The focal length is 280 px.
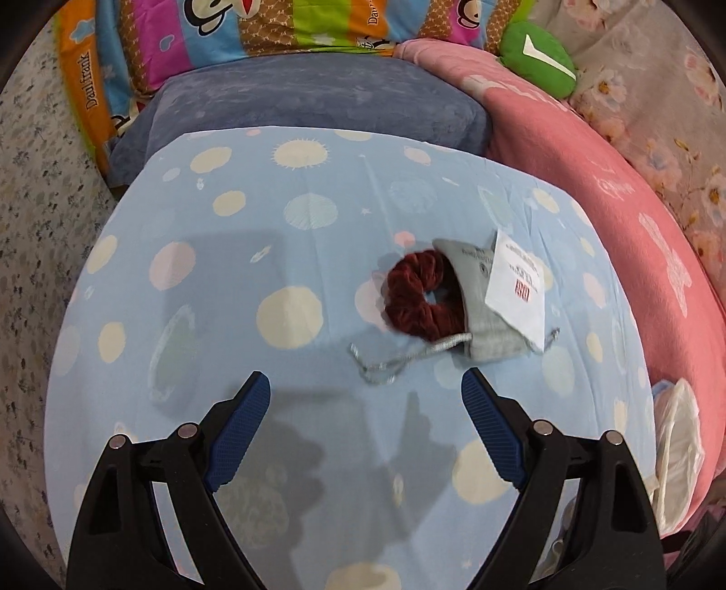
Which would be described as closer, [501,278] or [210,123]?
[501,278]

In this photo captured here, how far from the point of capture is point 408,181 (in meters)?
0.28

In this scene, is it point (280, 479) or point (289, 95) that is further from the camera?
point (289, 95)

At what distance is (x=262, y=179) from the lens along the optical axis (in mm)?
251

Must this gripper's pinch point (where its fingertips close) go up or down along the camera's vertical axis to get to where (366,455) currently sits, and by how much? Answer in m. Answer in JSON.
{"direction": "down", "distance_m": 0.064}

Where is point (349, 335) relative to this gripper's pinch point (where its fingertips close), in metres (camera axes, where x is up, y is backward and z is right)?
(0.007, -0.057, -0.009)

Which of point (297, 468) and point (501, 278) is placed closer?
point (297, 468)

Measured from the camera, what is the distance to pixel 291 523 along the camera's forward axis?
12.2 centimetres

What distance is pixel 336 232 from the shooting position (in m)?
0.23

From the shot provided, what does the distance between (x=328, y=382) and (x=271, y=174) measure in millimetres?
211

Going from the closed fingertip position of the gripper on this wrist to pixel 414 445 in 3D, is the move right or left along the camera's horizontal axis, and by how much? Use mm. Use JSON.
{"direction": "right", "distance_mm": 32}

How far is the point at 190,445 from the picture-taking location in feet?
0.20

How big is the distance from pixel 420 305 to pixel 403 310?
0.01m

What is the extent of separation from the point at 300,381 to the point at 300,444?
0.133ft

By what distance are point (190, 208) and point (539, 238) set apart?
1.236 feet

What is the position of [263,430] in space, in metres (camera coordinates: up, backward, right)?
(-0.083, -0.149, -0.061)

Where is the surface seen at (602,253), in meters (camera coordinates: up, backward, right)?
(0.063, -0.307, 0.365)

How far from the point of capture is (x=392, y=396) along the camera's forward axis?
0.17 meters

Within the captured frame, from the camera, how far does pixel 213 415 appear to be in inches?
3.06

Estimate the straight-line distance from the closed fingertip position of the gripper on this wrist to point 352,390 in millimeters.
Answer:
48

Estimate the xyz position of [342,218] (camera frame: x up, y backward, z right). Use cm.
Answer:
(6.7, -23.8, -1.9)

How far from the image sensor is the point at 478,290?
0.606 feet

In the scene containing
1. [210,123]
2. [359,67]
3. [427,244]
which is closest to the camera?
[427,244]

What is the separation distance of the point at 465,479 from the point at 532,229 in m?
0.27

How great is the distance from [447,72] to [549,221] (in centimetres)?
55.4

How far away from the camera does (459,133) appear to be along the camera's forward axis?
0.53m

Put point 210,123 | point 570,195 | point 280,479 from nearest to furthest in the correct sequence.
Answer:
point 280,479
point 210,123
point 570,195
